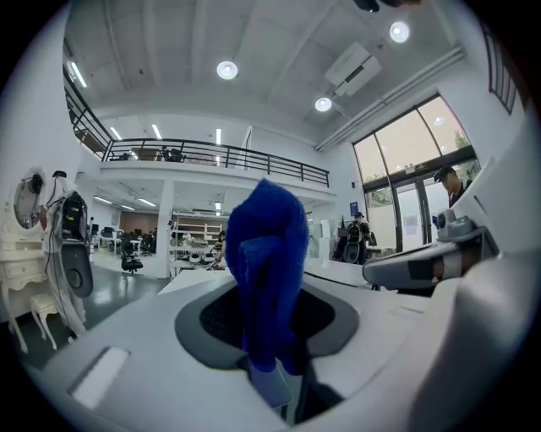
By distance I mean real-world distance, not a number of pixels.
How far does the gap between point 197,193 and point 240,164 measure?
2077 millimetres

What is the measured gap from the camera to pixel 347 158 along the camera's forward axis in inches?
159.58

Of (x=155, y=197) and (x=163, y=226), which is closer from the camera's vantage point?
(x=163, y=226)

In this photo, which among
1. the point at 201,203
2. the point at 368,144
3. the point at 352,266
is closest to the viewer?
the point at 352,266

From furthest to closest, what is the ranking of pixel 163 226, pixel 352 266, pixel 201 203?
pixel 201 203 → pixel 163 226 → pixel 352 266

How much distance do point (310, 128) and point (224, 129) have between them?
3.766 metres

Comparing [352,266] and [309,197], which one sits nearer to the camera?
[352,266]

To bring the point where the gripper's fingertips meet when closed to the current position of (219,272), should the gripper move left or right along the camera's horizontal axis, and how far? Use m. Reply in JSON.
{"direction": "left", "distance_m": 0.520}

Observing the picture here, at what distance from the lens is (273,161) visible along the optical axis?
3.954m

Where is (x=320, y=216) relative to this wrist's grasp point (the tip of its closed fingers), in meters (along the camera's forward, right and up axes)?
(5.043, 2.261, -0.029)

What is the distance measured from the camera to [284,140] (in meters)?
4.435

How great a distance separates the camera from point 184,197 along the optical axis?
458.9cm

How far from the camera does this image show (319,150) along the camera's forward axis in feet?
16.359

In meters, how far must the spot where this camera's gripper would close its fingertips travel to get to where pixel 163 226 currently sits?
3.420

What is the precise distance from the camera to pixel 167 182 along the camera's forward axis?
2617mm

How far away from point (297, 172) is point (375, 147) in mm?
2917

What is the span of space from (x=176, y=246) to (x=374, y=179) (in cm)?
626.5

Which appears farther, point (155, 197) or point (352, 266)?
point (155, 197)

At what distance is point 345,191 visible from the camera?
4.165 metres

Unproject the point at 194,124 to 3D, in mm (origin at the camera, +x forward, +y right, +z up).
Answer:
(4367, -3120, 3900)

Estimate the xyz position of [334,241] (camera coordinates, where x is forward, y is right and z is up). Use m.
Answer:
(4.123, 2.359, -0.964)

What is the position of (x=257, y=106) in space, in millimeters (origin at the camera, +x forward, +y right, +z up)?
(3868, -363, 4005)

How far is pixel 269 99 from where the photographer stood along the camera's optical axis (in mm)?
3811

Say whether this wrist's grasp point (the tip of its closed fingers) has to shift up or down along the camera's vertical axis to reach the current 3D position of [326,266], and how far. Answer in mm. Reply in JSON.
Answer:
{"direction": "down", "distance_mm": 680}

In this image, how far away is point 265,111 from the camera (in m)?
4.002

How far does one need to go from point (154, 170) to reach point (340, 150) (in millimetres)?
6215

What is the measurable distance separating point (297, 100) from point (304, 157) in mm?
2239
